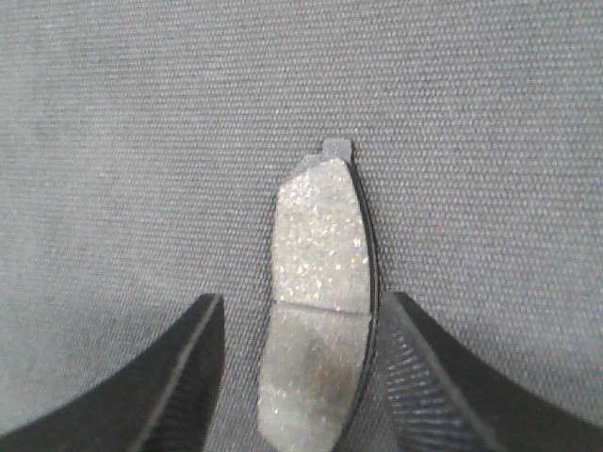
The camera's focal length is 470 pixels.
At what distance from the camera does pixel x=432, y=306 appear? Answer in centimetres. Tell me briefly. The distance between the lens and pixel x=432, y=306 is 15 centimetres.
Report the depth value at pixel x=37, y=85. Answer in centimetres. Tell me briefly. The depth of pixel x=37, y=85 is 20 centimetres.
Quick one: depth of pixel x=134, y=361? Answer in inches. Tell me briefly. The distance between the lens and pixel x=134, y=361 is 3 inches.
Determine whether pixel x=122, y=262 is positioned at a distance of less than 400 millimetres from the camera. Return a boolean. True
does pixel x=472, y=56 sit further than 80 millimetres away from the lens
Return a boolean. True
